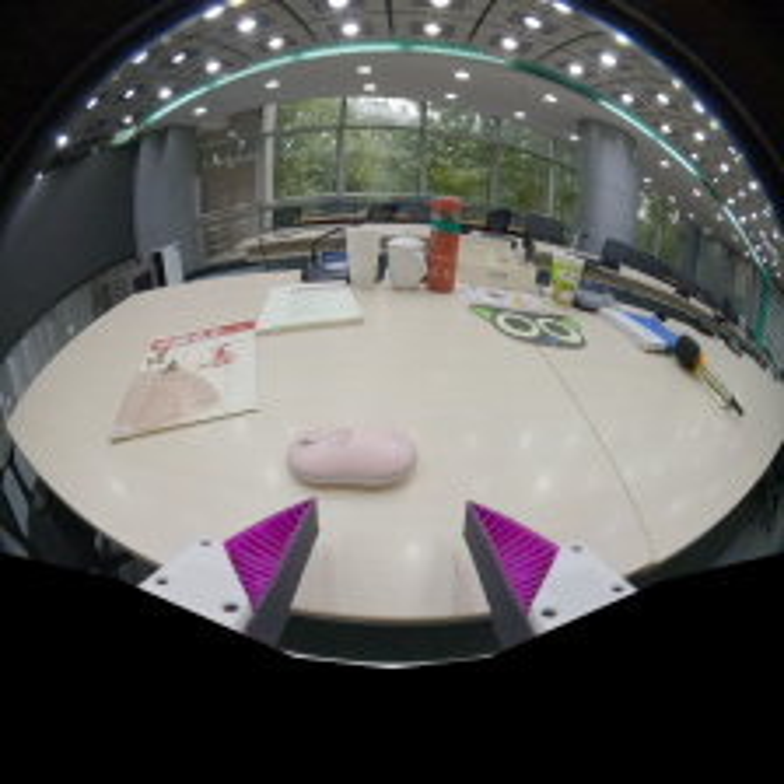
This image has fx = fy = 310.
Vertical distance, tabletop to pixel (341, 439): 28mm
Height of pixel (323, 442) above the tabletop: 26mm
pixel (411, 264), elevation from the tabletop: 61mm
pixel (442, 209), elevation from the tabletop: 190mm
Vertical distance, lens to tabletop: 200mm
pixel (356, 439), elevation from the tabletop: 29mm
